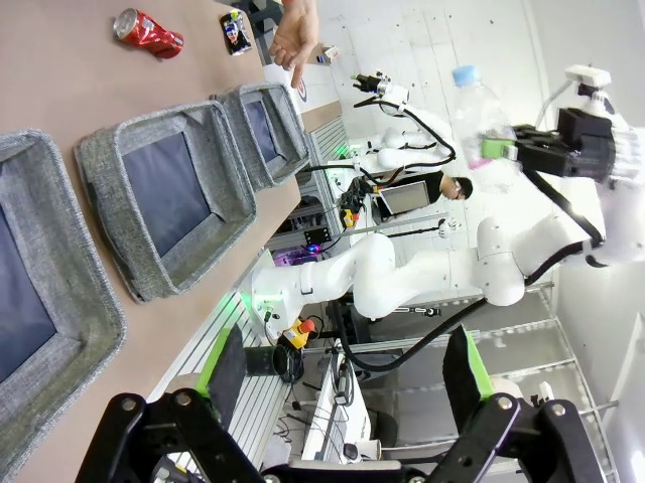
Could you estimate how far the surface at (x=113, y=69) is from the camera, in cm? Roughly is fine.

The estimated depth of the surface at (x=113, y=69) from the camera is 42 cm.

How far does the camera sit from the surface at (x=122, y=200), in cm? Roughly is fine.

Looking through the camera, the surface at (x=122, y=200) is about 36 cm away.

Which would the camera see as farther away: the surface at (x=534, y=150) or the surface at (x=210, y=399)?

Between the surface at (x=534, y=150) and the surface at (x=210, y=399), the object deeper in the scene is the surface at (x=534, y=150).

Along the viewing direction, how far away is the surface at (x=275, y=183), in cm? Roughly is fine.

The surface at (x=275, y=183) appears at a camera distance of 74 cm.

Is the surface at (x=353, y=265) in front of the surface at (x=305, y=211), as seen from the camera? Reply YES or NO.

YES

